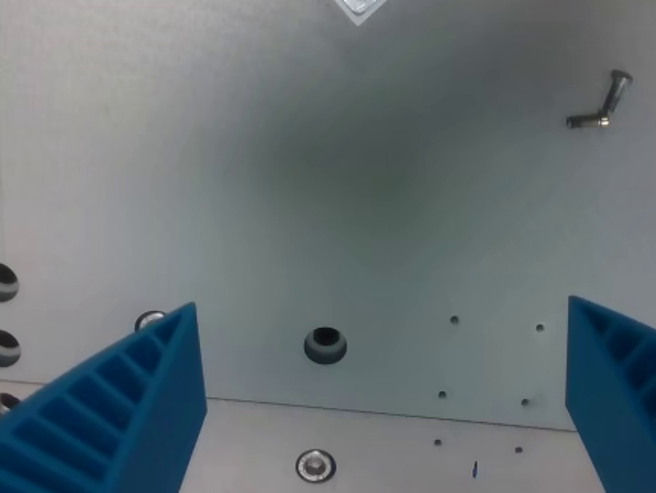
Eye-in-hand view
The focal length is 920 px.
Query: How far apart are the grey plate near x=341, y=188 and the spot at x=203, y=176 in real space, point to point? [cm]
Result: About 5.3 centimeters, straight-line.
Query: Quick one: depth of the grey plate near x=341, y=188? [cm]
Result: I'd say 36.0 centimeters.
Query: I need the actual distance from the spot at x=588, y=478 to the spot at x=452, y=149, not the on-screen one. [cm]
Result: Roughly 16.4 centimeters.
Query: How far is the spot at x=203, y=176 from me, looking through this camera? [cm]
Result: It's roughly 36.0 centimeters from the lens.
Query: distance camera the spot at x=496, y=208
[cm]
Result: Its depth is about 36.1 centimeters.
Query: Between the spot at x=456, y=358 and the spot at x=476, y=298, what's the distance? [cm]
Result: My estimate is 2.9 centimeters.
